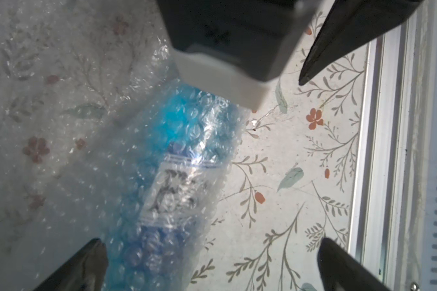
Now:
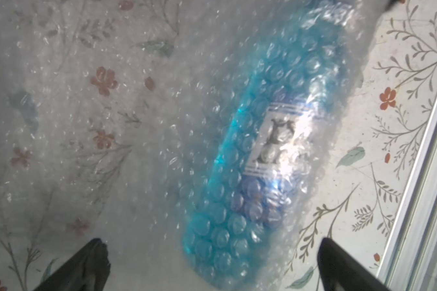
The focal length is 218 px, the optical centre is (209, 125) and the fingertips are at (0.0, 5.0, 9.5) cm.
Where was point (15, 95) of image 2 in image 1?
out of view
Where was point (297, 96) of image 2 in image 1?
[189, 147]
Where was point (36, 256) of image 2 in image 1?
out of view
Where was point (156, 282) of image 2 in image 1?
out of view
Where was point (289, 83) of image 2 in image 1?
[185, 135]
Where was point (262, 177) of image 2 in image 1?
[161, 227]
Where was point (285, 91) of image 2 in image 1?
[182, 143]
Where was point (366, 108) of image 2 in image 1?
[295, 131]
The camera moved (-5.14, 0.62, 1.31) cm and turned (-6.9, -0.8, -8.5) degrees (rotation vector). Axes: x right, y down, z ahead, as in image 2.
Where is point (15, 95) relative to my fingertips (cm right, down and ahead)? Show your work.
In image 1: out of view, so can't triangulate
Estimated depth ~ 13.4 cm
Right of the camera ~ -12.0 cm
Down from the camera ~ -1.7 cm
From the fingertips = (right, down, depth) - fingertips = (-12.0, -1.7, 13.4) - (0.0, 5.0, 9.5) = (-12.0, -6.7, 3.9) cm
Between the fingers? no
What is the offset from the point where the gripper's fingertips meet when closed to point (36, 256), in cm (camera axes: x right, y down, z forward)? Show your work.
In image 1: out of view, so can't triangulate
Estimated depth ~ 14.4 cm
Right of the camera ~ -11.5 cm
Down from the camera ~ 8.1 cm
From the fingertips = (right, down, depth) - fingertips = (-11.5, 8.1, 14.4) - (0.0, 5.0, 9.5) = (-11.5, 3.1, 4.9) cm
Between the fingers? no
